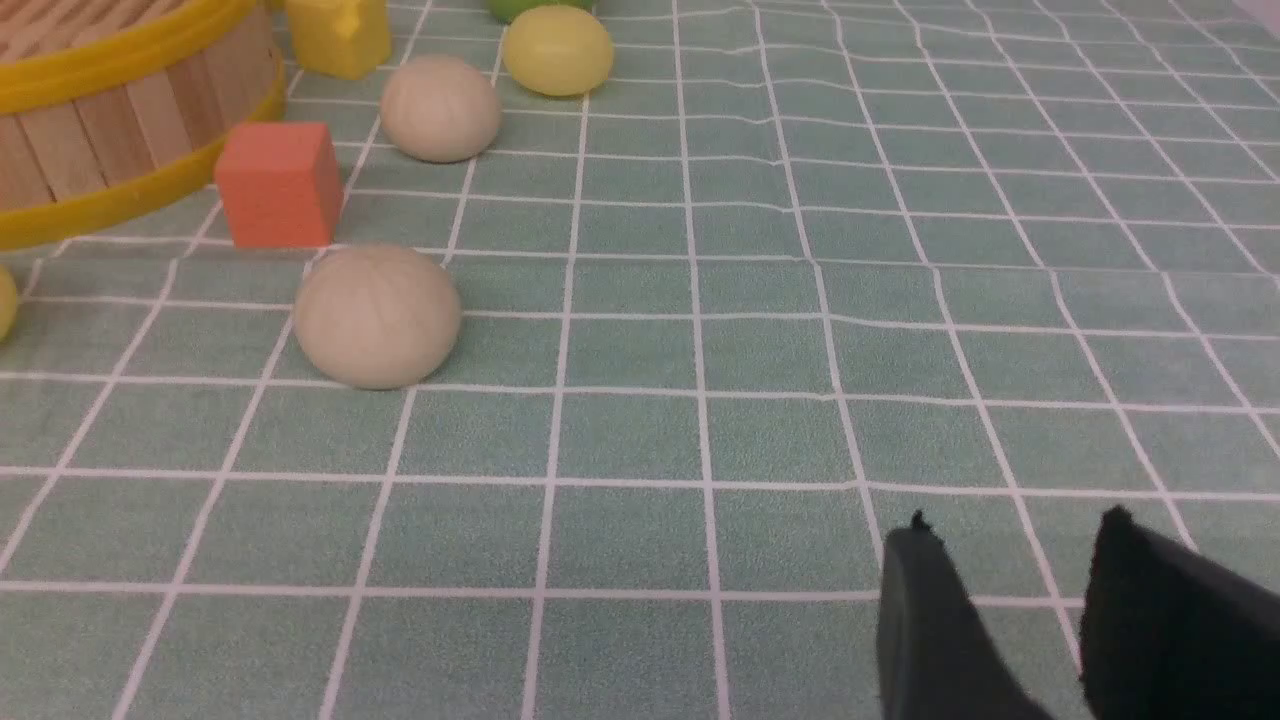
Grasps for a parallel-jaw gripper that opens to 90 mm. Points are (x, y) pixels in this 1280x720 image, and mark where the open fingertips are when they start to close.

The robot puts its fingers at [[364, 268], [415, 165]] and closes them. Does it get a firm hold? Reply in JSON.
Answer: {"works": false, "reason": "misses"}

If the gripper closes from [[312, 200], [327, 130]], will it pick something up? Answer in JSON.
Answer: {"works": false, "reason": "finger_hits_object"}

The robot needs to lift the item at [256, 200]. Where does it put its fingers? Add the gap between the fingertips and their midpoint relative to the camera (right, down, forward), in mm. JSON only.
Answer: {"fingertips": [[213, 205], [363, 206]], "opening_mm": 56, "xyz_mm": [-144, -66, 355]}

